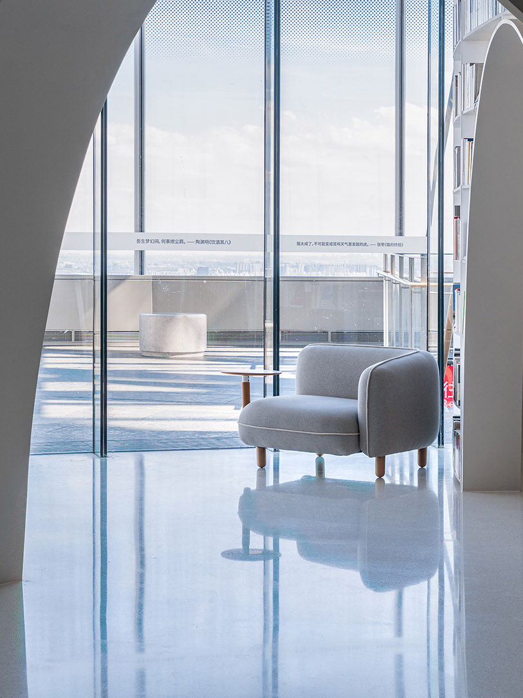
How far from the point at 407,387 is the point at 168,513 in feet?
6.60

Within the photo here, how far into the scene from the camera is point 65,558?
5.21 meters

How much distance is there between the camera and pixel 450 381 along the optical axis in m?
9.45

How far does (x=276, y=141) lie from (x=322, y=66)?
0.72 m

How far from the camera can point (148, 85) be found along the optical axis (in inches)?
322

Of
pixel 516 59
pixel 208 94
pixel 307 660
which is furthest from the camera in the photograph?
pixel 208 94

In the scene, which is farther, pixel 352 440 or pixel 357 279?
pixel 357 279

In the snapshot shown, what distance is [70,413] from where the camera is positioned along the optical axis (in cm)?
830

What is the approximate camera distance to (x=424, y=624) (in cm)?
428

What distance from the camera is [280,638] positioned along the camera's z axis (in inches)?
162

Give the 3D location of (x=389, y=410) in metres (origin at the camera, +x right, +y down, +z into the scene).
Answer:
(0.86, 0.41, 7.16)

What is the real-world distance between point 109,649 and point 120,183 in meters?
4.87

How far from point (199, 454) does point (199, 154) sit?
7.75 feet

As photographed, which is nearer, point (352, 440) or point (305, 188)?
point (352, 440)

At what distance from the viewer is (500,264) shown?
6906 millimetres

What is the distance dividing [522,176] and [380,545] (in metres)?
2.67

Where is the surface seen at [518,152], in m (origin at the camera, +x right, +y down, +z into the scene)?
(1.63, -1.25, 6.69)

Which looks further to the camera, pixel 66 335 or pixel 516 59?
pixel 66 335

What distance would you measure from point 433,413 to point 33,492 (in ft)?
9.34

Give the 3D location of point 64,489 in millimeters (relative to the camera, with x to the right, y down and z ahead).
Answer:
(-1287, 914, 6892)

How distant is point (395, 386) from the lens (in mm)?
7184

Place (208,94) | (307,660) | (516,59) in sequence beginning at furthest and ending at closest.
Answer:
(208,94)
(516,59)
(307,660)

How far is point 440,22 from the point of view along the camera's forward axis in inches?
334
